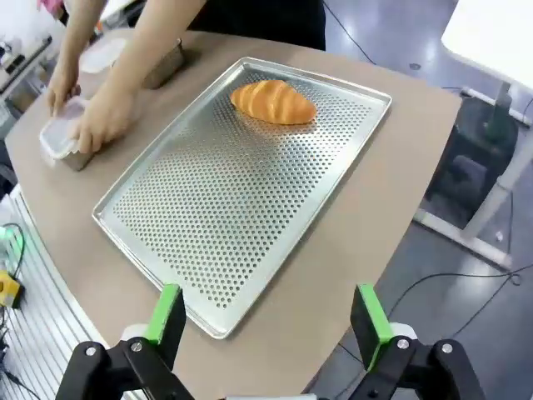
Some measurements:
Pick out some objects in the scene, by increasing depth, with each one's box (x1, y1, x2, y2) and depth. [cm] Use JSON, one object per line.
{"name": "perforated metal tray", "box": [93, 58, 391, 338], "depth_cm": 39.4}
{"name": "croissant", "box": [231, 80, 316, 124], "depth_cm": 41.0}
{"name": "white table", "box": [0, 185, 108, 400], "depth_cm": 50.7}
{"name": "white plastic lid", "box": [39, 97, 87, 160], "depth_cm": 57.2}
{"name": "white plastic lid", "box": [80, 38, 127, 74], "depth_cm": 79.1}
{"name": "black chair", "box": [425, 96, 518, 219], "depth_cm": 86.9}

